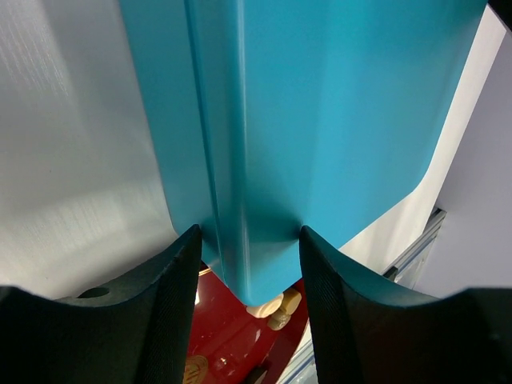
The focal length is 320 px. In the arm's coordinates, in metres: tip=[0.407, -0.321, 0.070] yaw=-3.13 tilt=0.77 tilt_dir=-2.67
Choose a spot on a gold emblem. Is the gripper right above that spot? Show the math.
Gold emblem: at (196, 364)
Spot straight below the gripper: (249, 232)
Error right in the image ≈ -0.015 m
Error up in the image ≈ -0.174 m
Image right, in the arm's axes = (cos(yaw), sin(yaw)) = (cos(-3.13), sin(-3.13)) = (-1.000, -0.012)
Image up, in the arm's axes = (-sin(yaw), cos(yaw)) = (0.012, -1.000)
Move = error right × image right + error up × image up = -0.015 × (-1.000, -0.012) + (-0.174) × (0.012, -1.000) = (0.013, 0.174) m
Target = tip + move = (0.407, -0.321) + (0.013, 0.174) = (0.420, -0.147) m
Length of the move = √(0.013² + 0.174²) = 0.174 m
Lined up (within 0.02 m)? 0.174 ≥ 0.02, so no
